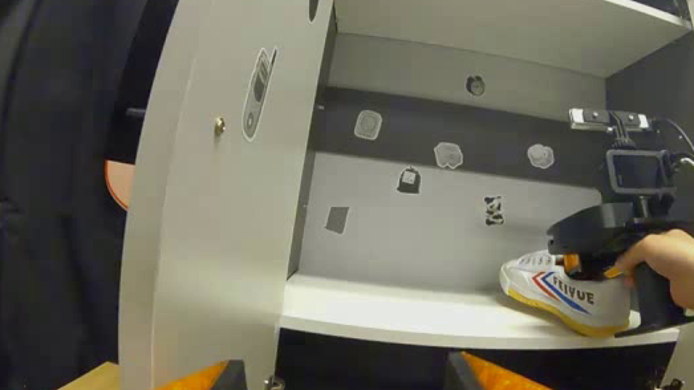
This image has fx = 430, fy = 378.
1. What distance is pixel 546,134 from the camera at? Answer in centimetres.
around 65.0 cm
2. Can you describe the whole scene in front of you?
I'm looking into an open white cabinet with a grey back panel that has several small stickers on it. On the right, a hand is holding a black gripper-like device at a white shoe with red, blue and yellow details, which is on the cabinet's lower shelf. Dark fabric hangs on the left, and orange-tipped fingers show at the bottom of my view.
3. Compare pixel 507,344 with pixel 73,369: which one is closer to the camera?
pixel 507,344
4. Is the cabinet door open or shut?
The cabinet door is open.
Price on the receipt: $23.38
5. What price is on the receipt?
$23.38
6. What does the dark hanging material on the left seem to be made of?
It seems to be made of fabric.
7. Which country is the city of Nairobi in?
Nairobi is in Kenya.
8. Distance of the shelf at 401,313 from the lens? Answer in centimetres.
around 45.8 cm
